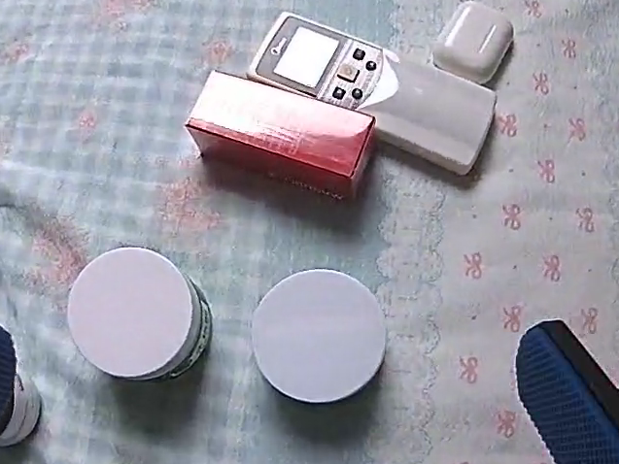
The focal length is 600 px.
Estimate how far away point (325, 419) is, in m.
0.301
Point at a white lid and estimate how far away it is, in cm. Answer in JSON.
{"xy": [317, 334], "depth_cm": 28.5}
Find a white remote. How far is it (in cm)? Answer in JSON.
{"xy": [425, 111], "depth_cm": 34.5}
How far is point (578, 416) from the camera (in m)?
0.083
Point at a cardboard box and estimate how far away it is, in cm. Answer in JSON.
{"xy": [247, 123], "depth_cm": 33.6}
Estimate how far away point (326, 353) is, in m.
0.280
